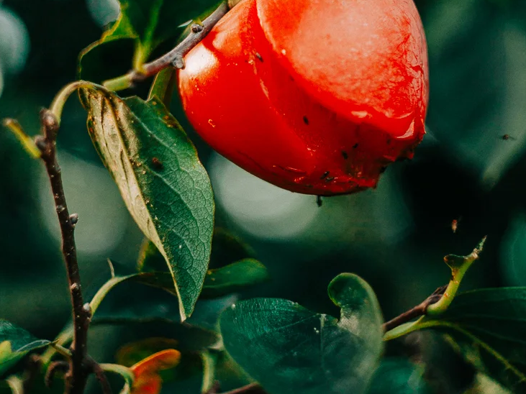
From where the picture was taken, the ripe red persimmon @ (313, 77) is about 8.2 inches away.
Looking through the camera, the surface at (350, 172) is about 9.0 inches away.
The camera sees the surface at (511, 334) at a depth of 9.6 inches.
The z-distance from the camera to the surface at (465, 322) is 9.8 inches.
